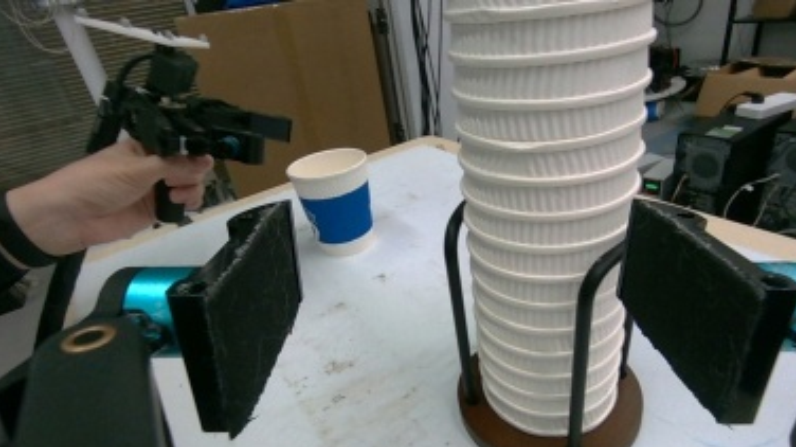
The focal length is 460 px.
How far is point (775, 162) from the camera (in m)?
1.446
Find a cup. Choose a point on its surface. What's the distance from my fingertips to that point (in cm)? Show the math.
Where the fingertips would meet: pixel (459, 280), depth ≈ 11.2 cm
Cup: pixel (339, 217), depth ≈ 44.8 cm
Forward = object depth - fingertip depth = 44.8 - 11.2 = 33.6 cm
Right of the fingertips ≈ -9.0 cm
Down from the fingertips ≈ -4.2 cm
Total distance = √(forward² + right² + down²) = √(33.6² + (-9.0)² + (-4.2)²) = 35.0 cm
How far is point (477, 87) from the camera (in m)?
0.171
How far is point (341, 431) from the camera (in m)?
0.282
